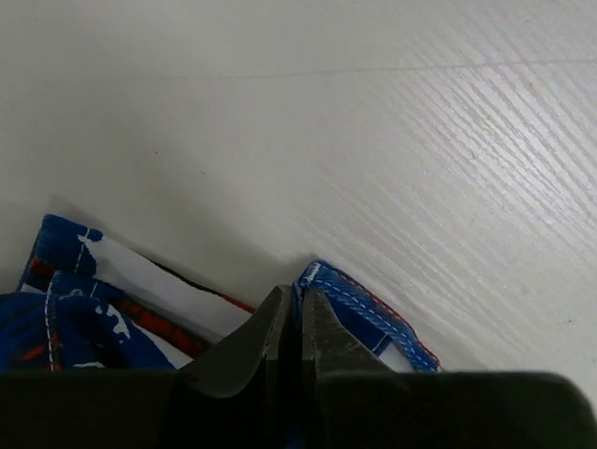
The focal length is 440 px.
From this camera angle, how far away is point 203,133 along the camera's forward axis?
150 mm

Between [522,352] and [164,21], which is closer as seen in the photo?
[164,21]

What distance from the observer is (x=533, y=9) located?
0.449 ft

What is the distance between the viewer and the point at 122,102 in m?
0.149

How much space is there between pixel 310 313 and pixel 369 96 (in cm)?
7.5

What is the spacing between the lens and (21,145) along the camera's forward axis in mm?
154

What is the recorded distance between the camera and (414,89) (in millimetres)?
144

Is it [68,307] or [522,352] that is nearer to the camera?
[68,307]

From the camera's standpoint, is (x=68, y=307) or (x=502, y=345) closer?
(x=68, y=307)

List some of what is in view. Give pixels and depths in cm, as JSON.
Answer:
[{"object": "trousers", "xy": [367, 308], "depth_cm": 15.4}]

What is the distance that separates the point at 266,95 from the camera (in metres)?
0.146

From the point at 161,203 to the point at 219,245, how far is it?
0.081 feet

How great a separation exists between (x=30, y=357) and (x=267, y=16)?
0.128 m

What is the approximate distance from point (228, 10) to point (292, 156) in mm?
50

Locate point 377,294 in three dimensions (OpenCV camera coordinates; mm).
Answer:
(29, 26, 160)

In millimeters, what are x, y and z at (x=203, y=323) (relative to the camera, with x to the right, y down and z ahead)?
(-35, 37, 163)

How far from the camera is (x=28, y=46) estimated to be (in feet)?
0.481

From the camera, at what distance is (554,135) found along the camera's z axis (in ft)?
0.476
